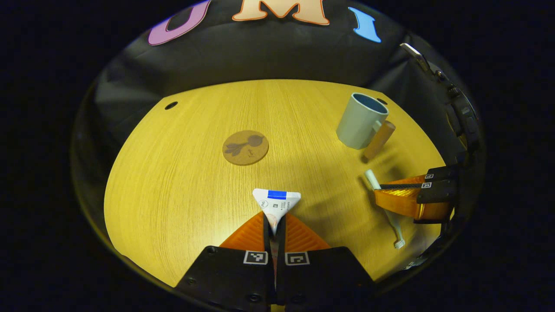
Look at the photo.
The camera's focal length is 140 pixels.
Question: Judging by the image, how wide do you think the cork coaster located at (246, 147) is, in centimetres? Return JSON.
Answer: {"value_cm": 7.5}

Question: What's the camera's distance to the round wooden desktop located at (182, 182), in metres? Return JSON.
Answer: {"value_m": 0.174}

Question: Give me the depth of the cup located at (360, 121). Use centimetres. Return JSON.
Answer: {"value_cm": 17.3}

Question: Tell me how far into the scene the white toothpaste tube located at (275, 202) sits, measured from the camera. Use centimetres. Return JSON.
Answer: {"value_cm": 13.0}

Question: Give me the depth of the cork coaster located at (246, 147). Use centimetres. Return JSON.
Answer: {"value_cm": 21.3}

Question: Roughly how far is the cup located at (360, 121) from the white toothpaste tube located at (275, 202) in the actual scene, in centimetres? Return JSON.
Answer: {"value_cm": 17.3}

